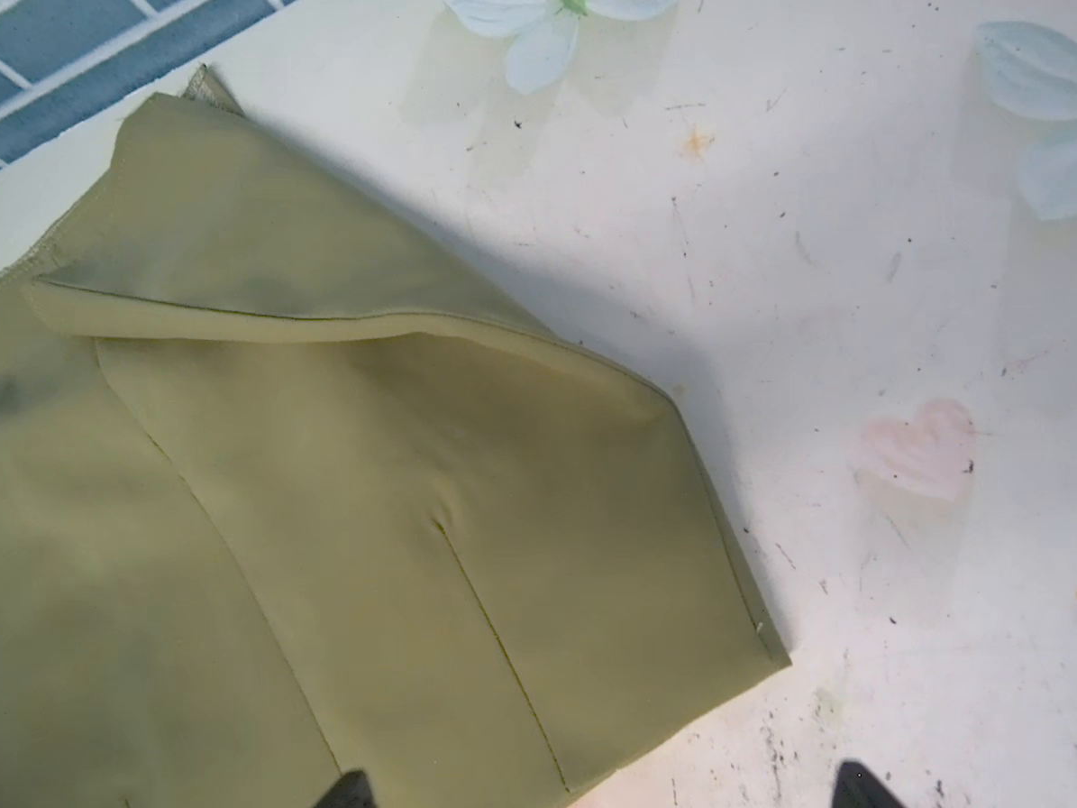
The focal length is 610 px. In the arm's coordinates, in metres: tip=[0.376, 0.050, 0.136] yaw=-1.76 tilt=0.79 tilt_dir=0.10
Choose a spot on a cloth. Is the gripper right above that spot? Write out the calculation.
Cloth: at (264, 525)
Where the gripper would land: (688, 710)
Error right in the picture ≈ -0.166 m
Error up in the picture ≈ 0.065 m
Picture right, in the arm's axes = (cos(yaw), sin(yaw)) = (cos(-1.76), sin(-1.76)) = (-0.188, -0.982)
Picture up, in the arm's axes = (-sin(yaw), cos(yaw)) = (0.982, -0.188)
Move = error right × picture right + error up × picture up = -0.166 × (-0.188, -0.982) + 0.065 × (0.982, -0.188) = (0.095, 0.151) m
Target = tip + move = (0.376, 0.050) + (0.095, 0.151) = (0.471, 0.201) m
Length of the move = √(0.095² + 0.151²) = 0.178 m
Lined up (within 0.02 m)? 0.178 ≥ 0.02, so no
